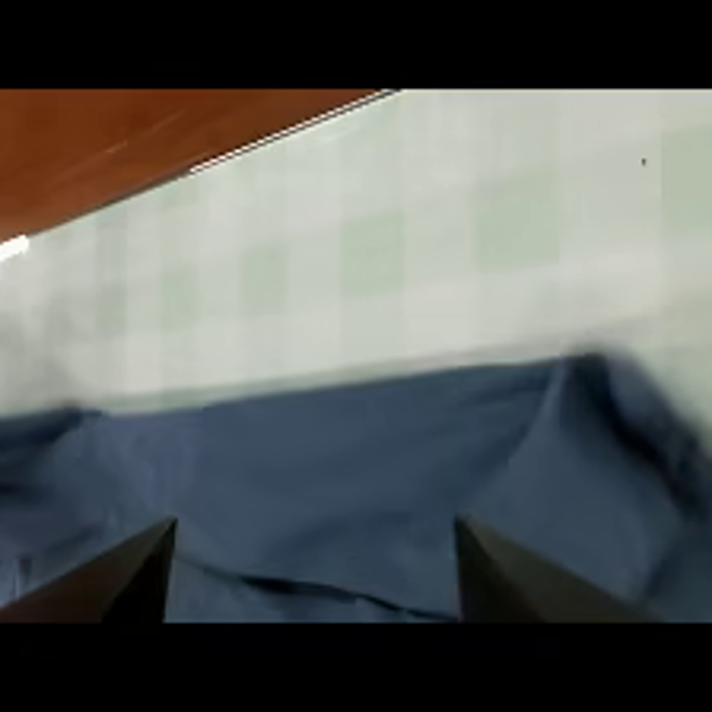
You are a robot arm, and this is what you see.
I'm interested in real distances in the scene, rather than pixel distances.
d(the spot at column 599, row 408, the spot at column 678, row 443) - 3.0 cm.
distance from the spot at column 554, row 376 to the spot at column 646, row 185 - 7.7 cm.
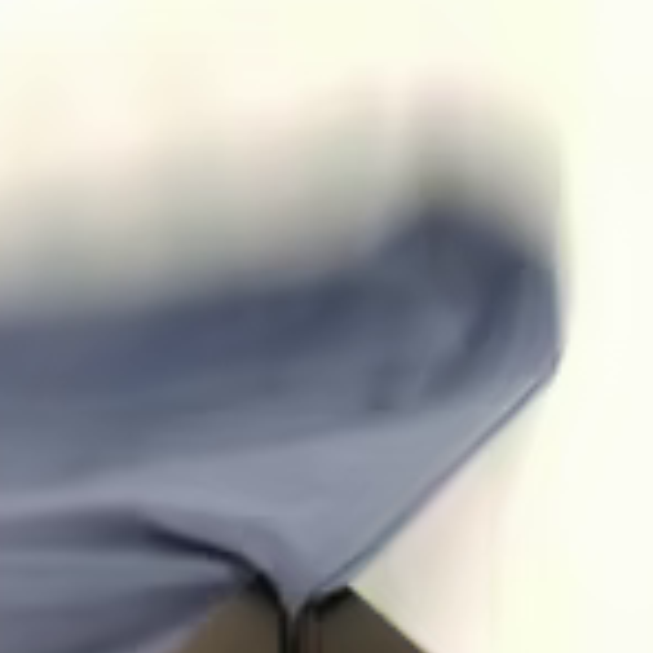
d(the spot at column 558, row 152, the spot at column 637, row 562) - 16.2 cm.
distance from the spot at column 452, row 169 to the spot at column 500, row 580 - 16.7 cm.
